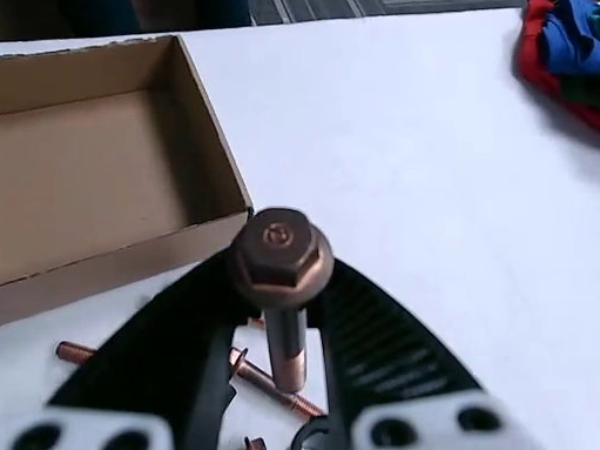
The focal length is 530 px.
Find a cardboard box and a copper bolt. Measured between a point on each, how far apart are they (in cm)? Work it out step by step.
Cardboard box: at (94, 180), depth: about 36.3 cm
Copper bolt: at (245, 368), depth: about 30.7 cm
Offset across the image: about 15.3 cm
Depth offset = 36.3 - 30.7 = 5.6 cm
Total distance = sqrt(offset across the image^2 + depth offset^2) = sqrt(15.3^2 + 5.6^2) = 16.3 cm
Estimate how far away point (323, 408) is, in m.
0.308
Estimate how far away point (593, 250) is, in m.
0.415
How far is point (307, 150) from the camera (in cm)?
41.6
